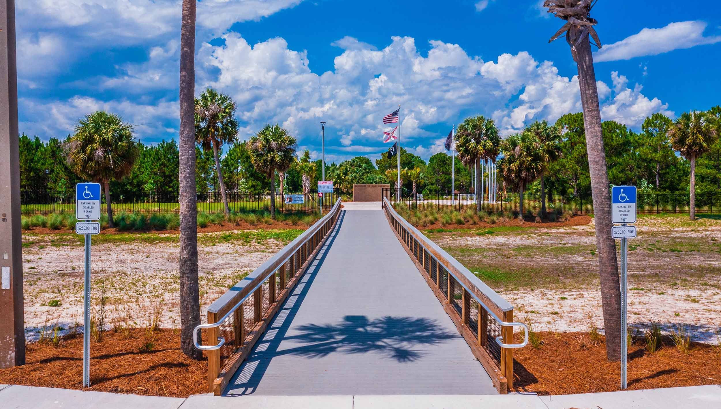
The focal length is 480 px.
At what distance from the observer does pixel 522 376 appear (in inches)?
221

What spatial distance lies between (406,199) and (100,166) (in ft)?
110

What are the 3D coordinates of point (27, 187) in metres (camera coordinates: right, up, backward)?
(-42.10, 2.17, -60.19)

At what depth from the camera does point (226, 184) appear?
237 ft

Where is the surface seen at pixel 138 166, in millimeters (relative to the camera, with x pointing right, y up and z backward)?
(-30932, 5293, -66375)

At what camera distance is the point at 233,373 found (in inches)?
208

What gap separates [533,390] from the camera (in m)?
5.11

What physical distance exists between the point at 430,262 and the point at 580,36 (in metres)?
5.71

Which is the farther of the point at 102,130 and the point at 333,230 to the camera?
the point at 102,130

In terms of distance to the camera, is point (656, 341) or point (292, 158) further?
point (292, 158)

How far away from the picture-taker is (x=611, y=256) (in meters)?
6.57

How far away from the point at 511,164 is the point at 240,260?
2527 centimetres

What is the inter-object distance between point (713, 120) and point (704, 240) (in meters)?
16.4

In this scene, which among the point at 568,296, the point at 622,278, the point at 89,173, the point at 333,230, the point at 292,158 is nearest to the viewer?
the point at 622,278

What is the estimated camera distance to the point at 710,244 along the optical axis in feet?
76.4

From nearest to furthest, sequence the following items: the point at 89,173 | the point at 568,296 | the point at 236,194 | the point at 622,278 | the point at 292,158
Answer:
the point at 622,278 < the point at 568,296 < the point at 89,173 < the point at 292,158 < the point at 236,194

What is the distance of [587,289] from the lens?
1229 cm

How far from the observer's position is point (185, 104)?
6.32 m

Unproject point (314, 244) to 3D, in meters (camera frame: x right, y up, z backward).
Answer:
(-1.58, -1.37, -16.41)

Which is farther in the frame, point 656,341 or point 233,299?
point 656,341

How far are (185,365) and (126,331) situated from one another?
212cm

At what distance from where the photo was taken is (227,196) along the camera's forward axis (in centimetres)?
5216

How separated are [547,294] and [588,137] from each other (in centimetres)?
586
